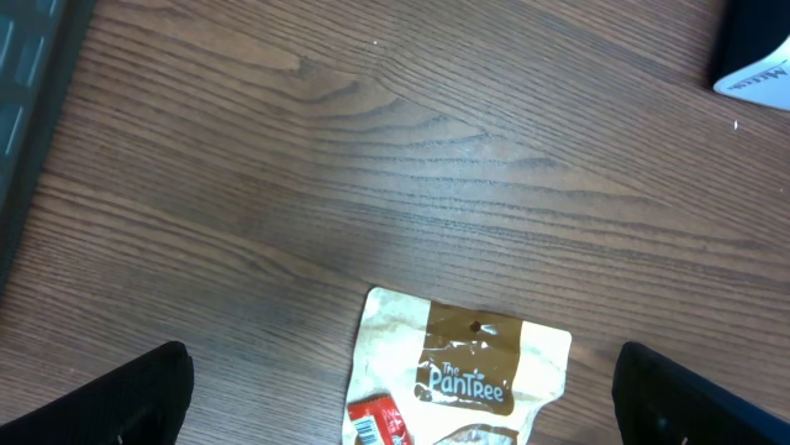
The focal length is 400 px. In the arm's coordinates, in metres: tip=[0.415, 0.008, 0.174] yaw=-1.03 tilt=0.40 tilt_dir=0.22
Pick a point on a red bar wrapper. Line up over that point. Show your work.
Red bar wrapper: at (374, 414)
Where the gripper would land: (360, 253)
Error right in the image ≈ 0.010 m
Error up in the image ≈ -0.116 m
Image right, in the arm's axes = (cos(yaw), sin(yaw)) = (cos(-1.03), sin(-1.03)) = (0.515, -0.857)
Image up, in the arm's axes = (-sin(yaw), cos(yaw)) = (0.857, 0.515)
Move = error right × image right + error up × image up = 0.010 × (0.515, -0.857) + (-0.116) × (0.857, 0.515) = (-0.094, -0.068) m
Target = tip + move = (0.415, 0.008) + (-0.094, -0.068) = (0.321, -0.060) m
Distance to move = √((-0.094)² + (-0.068)²) = 0.116 m
Lined up before the move (within 0.02 m)? 0.116 ≥ 0.02, so no
